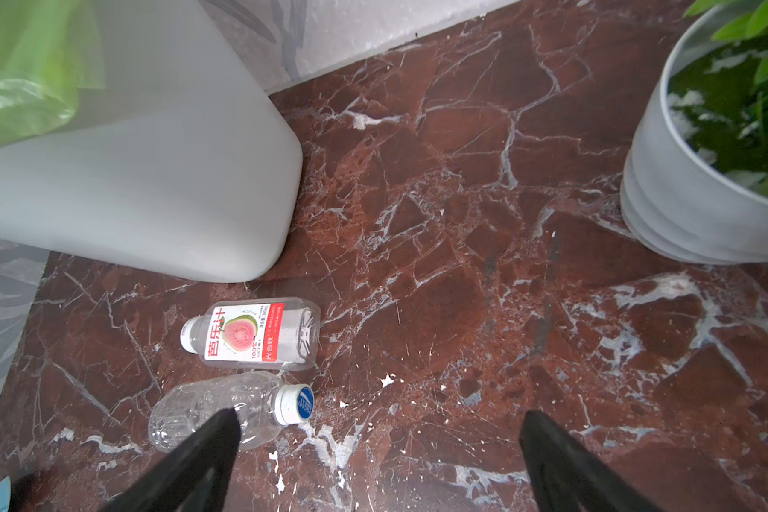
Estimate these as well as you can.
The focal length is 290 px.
**Question:** Pushing the red guava label located at column 251, row 332 leftward: does that bring it nearer the image centre?
**Answer:** No

**Question:** If the potted plant located at column 687, row 177 should be pushed away from the red guava label located at column 251, row 332, do the fingers go on its right or left side in the camera image?
**Answer:** Left

